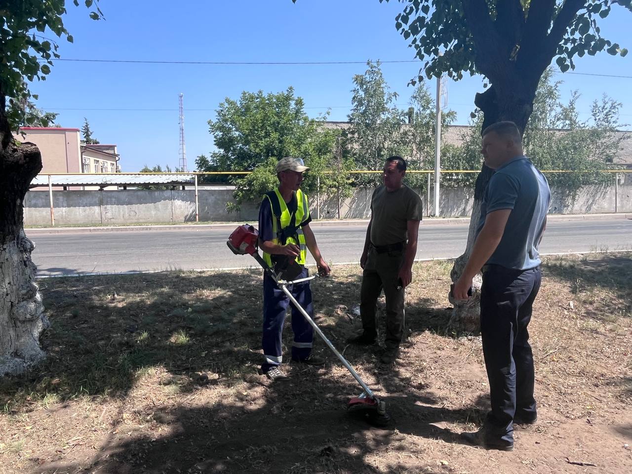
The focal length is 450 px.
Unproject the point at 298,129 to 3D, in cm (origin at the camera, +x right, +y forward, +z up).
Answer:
(-82, 2081, 503)

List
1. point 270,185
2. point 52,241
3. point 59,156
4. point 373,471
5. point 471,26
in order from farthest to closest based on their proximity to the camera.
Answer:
point 59,156 > point 270,185 > point 52,241 > point 471,26 > point 373,471

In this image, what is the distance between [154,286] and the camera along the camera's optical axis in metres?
6.03

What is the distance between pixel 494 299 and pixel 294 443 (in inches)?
60.7

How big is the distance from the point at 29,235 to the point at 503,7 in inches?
660

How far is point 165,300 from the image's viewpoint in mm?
5344

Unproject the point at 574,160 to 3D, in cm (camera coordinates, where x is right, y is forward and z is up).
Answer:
(1420, 2447, 418)

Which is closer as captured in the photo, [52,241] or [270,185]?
[52,241]

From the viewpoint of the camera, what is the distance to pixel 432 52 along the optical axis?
5.97 meters

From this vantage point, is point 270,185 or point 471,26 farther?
point 270,185

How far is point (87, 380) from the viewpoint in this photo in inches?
139

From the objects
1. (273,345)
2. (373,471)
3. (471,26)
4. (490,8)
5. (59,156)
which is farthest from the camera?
(59,156)

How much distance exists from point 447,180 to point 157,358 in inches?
872

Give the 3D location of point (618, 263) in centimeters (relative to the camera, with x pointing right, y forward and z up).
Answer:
(480, 708, -43)

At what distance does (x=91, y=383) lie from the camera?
3.50 m

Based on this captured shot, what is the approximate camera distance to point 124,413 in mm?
3143

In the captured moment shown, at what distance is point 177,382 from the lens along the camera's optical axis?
3.59 m

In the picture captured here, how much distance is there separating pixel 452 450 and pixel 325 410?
36.4 inches

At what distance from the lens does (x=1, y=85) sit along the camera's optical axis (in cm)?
367

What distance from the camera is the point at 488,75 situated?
4434 mm

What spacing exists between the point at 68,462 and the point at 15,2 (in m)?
3.89

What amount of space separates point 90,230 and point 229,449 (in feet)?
56.8
